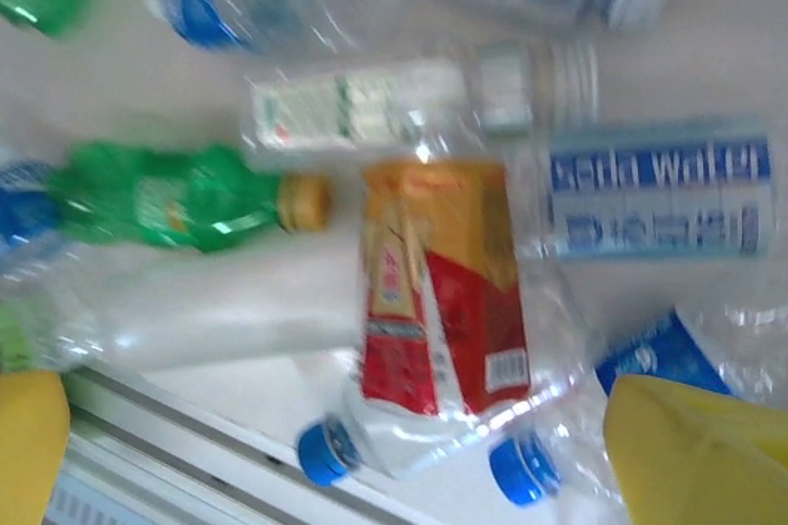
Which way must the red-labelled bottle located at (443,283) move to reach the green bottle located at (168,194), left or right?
left
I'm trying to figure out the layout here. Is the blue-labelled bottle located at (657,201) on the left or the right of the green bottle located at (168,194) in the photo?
right
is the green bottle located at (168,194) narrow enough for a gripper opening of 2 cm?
no
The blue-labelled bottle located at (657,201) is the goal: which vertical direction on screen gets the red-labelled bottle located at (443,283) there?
up
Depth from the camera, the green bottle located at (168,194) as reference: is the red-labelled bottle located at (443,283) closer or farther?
closer
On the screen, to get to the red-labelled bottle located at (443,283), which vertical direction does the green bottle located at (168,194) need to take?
down
